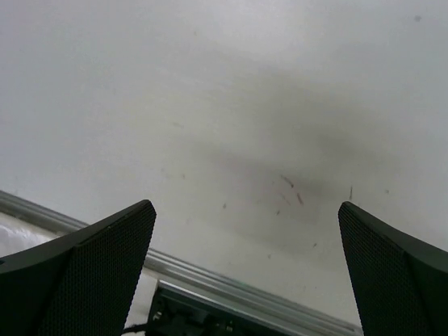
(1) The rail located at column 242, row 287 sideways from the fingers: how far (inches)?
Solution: 0.5in left
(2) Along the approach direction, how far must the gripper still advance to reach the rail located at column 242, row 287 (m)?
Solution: 0.045m
